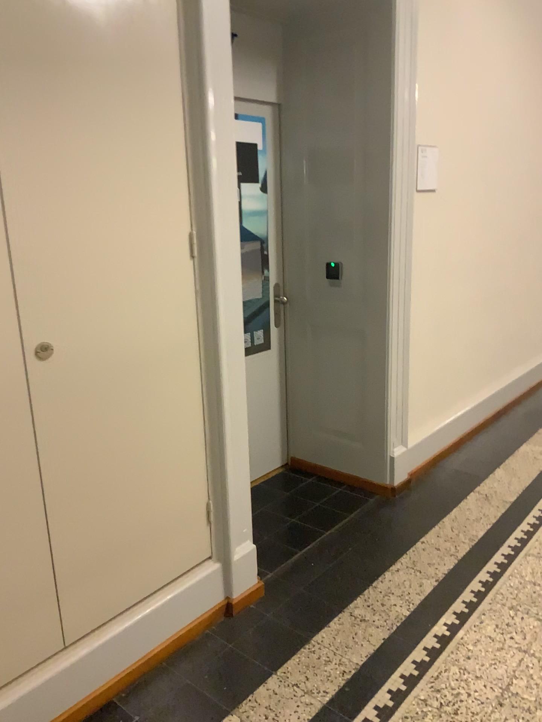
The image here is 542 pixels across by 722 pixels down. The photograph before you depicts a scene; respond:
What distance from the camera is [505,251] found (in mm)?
4008

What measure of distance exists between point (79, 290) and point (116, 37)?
689 mm

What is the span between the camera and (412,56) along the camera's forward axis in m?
2.74

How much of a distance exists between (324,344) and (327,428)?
1.56ft

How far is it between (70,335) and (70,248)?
24 centimetres

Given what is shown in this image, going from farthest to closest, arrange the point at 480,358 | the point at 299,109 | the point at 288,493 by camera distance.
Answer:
the point at 480,358 > the point at 288,493 > the point at 299,109

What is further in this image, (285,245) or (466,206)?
(466,206)

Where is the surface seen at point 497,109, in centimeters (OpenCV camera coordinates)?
(138, -148, 365)

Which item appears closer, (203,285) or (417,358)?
(203,285)

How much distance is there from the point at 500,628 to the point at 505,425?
207cm

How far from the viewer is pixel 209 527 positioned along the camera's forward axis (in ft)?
7.14

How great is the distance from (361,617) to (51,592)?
1.12 metres

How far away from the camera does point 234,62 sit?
8.93 feet

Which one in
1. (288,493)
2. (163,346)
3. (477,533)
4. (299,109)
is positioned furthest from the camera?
(288,493)

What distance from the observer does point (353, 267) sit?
2990 mm

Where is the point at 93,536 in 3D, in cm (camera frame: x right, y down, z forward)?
(-53, 55, 179)

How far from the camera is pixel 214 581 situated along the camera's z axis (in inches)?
86.5

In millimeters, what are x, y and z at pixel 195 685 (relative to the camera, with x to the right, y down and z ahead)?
(-239, 1059, 1910)

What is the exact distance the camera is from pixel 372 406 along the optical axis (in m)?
3.09

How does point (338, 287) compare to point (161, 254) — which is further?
point (338, 287)

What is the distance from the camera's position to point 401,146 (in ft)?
9.10

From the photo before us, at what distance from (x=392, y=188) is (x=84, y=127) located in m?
1.63

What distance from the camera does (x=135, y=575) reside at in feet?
6.36
